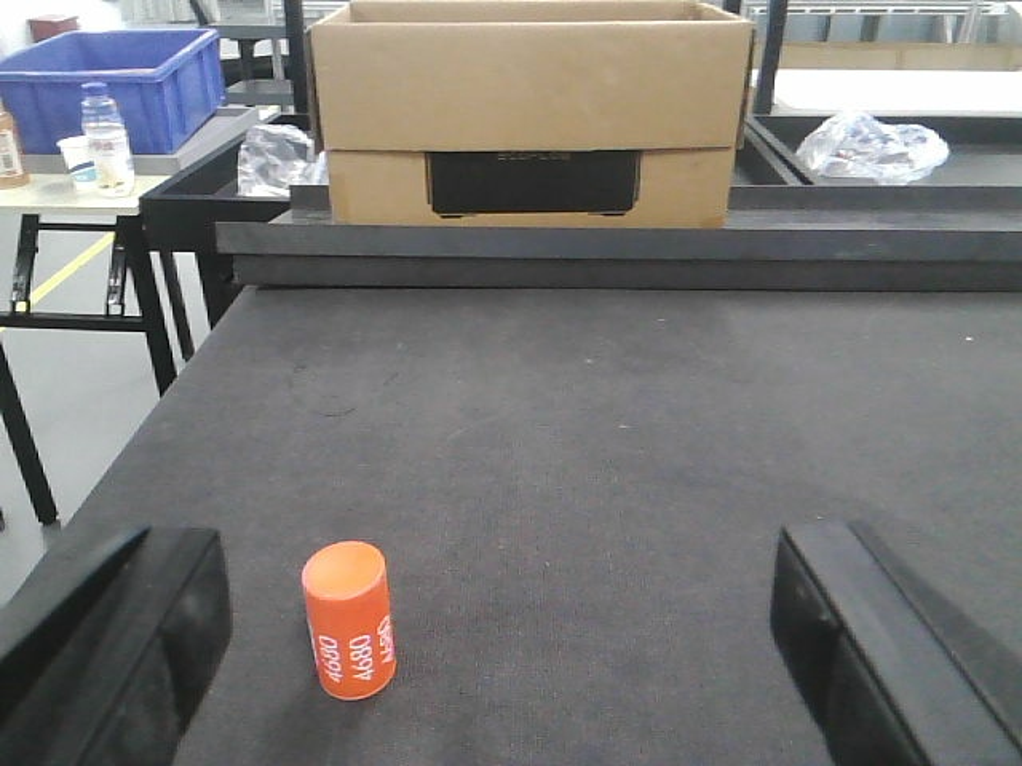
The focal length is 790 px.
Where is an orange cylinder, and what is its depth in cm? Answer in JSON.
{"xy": [347, 618], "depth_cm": 42.1}
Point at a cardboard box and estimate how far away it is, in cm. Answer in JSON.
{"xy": [529, 110], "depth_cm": 86.0}
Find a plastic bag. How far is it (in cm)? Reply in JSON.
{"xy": [871, 147], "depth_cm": 157.9}
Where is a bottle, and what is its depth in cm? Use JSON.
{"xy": [104, 138], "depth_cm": 134.0}
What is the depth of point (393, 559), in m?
0.551
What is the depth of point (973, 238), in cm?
89.3
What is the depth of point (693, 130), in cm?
87.5
